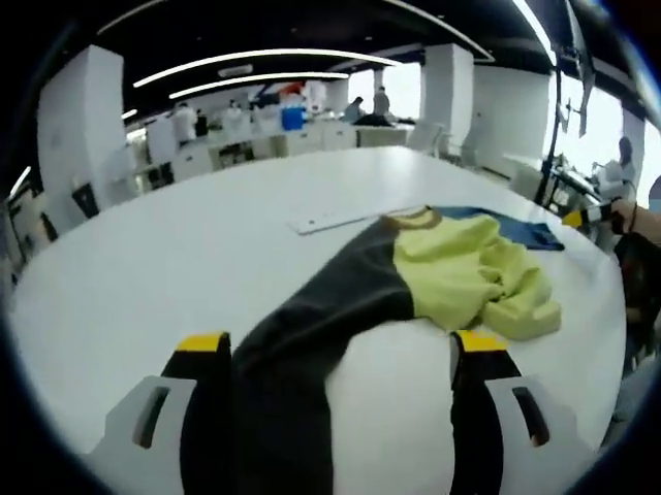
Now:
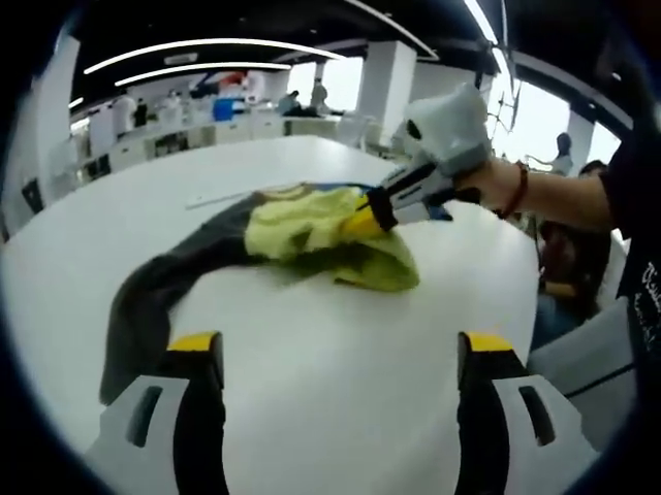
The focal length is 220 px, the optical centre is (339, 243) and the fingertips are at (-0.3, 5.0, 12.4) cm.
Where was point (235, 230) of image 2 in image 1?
[382, 270]
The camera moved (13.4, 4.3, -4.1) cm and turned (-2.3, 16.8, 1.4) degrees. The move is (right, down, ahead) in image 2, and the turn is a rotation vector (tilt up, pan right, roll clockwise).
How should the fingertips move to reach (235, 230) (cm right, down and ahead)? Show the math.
In image 1: (382, 270)
Lens distortion: too large to triangulate
Estimated depth ≈ 31.3 cm
Right of the camera ≈ -15.9 cm
Down from the camera ≈ -2.0 cm
Offset = (right, down, depth) - fingertips = (-15.9, -2.0, 31.3) - (-0.3, 5.0, 12.4) = (-15.6, -7.0, 18.9) cm
If I closed now, would that point be between the fingertips? no
